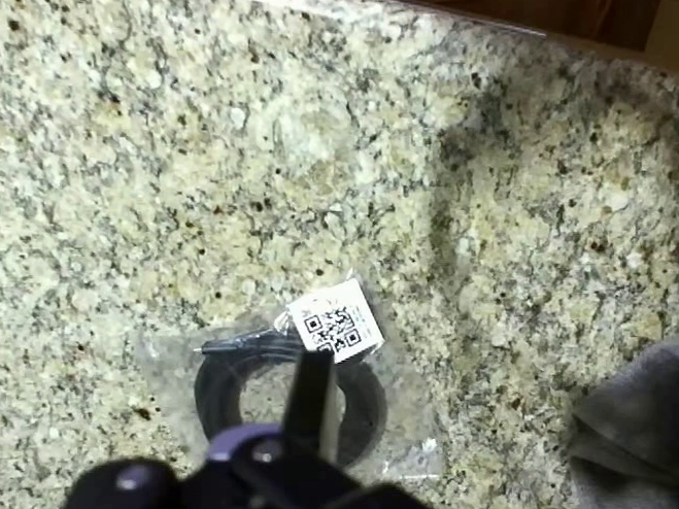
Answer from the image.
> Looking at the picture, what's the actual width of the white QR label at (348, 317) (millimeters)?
Somewhere near 50 millimeters.
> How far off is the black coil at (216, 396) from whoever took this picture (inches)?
Around 21.3 inches.
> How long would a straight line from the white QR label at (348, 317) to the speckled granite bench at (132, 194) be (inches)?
Just about 6.5 inches.
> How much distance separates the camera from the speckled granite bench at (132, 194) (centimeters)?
50.3 centimeters or so.
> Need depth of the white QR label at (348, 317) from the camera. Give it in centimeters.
The white QR label at (348, 317) sits about 51.0 centimeters away.
